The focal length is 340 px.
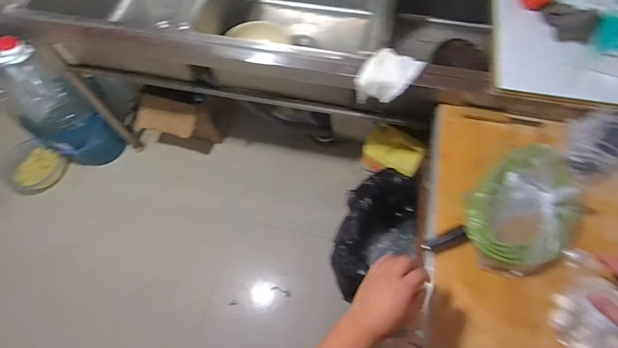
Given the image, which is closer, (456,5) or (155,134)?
(456,5)

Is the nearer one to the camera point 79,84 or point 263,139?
point 79,84

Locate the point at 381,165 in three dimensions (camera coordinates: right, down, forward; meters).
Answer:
(0.264, -0.030, 1.220)

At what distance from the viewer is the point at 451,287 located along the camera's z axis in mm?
606

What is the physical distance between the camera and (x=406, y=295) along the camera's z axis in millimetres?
448

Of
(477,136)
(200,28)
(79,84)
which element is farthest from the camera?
(79,84)

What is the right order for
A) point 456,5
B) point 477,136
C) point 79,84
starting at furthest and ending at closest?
1. point 79,84
2. point 456,5
3. point 477,136

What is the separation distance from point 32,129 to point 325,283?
4.418 feet

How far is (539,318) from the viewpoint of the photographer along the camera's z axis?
0.589 meters

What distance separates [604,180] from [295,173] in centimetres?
111.5

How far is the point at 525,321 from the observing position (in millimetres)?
590

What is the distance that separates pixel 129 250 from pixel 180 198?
315mm

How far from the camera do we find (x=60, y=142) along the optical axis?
4.567 ft

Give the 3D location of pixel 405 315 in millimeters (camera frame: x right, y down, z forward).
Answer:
(126, 184, 437)

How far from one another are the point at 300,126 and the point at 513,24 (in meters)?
0.903

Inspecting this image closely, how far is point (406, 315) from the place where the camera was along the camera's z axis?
437 mm

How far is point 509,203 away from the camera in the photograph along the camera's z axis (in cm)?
63.4

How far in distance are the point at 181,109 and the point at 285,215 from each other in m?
0.627

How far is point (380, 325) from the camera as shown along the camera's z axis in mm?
427

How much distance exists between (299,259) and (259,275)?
18.6 centimetres

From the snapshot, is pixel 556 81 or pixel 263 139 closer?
pixel 556 81

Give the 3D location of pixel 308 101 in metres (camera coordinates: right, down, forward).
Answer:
(-0.002, -0.224, 1.035)

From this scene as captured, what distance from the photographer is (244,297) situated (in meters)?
1.397
